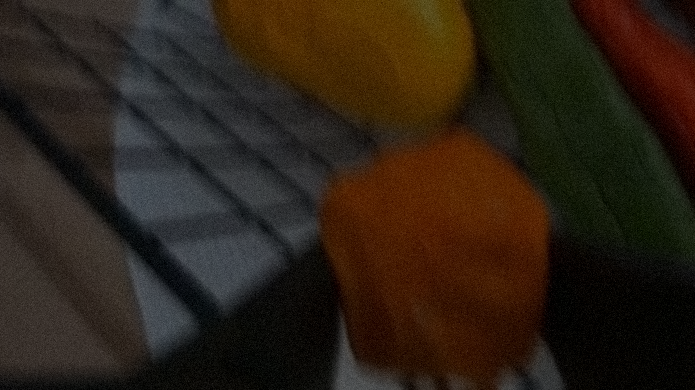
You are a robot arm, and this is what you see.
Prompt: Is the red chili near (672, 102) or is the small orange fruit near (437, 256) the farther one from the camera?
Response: red chili

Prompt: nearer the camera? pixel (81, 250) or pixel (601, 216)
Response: pixel (601, 216)

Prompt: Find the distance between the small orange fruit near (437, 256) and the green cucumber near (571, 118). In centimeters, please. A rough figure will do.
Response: 10

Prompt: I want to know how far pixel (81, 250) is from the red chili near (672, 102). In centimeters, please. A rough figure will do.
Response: 28

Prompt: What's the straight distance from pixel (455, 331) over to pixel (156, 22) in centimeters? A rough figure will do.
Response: 26

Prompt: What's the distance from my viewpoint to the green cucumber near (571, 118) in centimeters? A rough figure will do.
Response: 17

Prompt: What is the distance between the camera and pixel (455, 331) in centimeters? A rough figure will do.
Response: 9

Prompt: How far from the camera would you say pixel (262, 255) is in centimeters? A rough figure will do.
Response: 26

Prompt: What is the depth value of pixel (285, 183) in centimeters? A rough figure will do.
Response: 24

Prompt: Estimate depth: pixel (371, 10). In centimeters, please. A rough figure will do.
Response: 18

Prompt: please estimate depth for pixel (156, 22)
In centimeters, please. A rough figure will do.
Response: 30

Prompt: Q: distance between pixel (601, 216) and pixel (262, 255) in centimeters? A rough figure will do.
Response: 14

